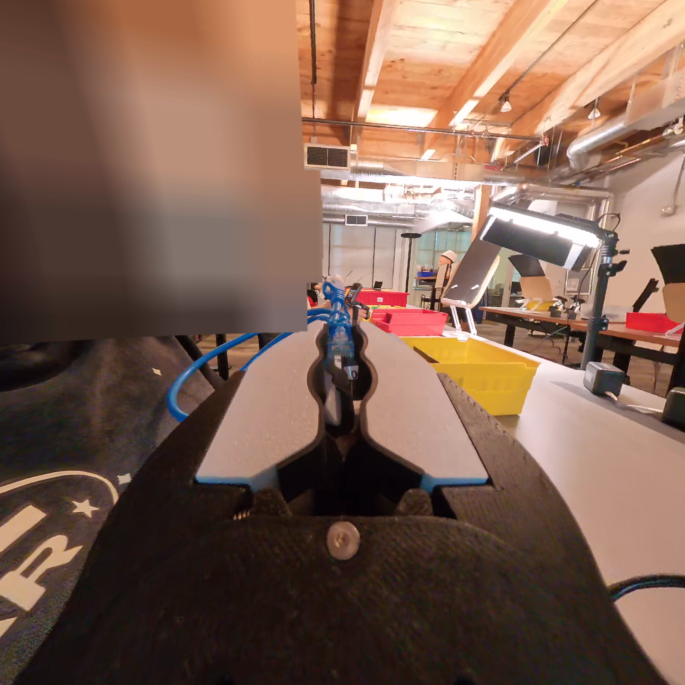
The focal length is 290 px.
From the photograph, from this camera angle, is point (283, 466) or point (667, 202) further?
point (667, 202)

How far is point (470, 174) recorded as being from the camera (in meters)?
4.630

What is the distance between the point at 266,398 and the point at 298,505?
236 millimetres

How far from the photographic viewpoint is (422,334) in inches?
45.12

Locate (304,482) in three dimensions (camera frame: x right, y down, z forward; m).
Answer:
(-0.010, 0.035, 0.072)

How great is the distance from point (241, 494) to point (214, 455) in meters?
0.012

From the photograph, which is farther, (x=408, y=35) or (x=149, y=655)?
(x=408, y=35)

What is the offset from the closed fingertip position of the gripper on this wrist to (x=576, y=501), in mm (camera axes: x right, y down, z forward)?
(258, 183, 172)

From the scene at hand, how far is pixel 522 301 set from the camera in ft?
10.067

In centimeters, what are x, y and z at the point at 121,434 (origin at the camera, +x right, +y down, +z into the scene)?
(-12.9, 5.4, 16.8)

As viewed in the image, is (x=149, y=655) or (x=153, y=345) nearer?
(x=149, y=655)

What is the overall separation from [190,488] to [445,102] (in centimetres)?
537.9

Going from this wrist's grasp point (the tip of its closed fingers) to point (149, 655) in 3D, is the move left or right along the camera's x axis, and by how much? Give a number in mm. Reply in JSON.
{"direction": "left", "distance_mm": 25}

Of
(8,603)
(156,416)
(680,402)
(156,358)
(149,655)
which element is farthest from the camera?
(680,402)

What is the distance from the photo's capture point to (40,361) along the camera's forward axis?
0.146 m

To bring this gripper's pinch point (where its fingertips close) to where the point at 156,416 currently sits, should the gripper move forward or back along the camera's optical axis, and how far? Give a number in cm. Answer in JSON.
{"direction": "forward", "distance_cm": 4.9}

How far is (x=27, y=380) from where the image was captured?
138mm

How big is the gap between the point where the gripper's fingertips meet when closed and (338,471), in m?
0.182

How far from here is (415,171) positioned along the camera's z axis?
4.502m

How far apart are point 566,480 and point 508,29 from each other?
13.315 feet

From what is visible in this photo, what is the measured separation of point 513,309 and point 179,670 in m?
3.446

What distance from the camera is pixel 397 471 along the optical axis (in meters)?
0.067

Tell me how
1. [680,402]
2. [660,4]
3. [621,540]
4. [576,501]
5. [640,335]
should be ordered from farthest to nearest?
1. [660,4]
2. [640,335]
3. [680,402]
4. [576,501]
5. [621,540]

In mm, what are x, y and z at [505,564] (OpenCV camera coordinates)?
(27, 37, 47)

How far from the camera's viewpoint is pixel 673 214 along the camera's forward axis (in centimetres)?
395.6

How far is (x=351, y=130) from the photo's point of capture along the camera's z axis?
4.211m

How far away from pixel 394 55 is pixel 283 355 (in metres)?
4.527
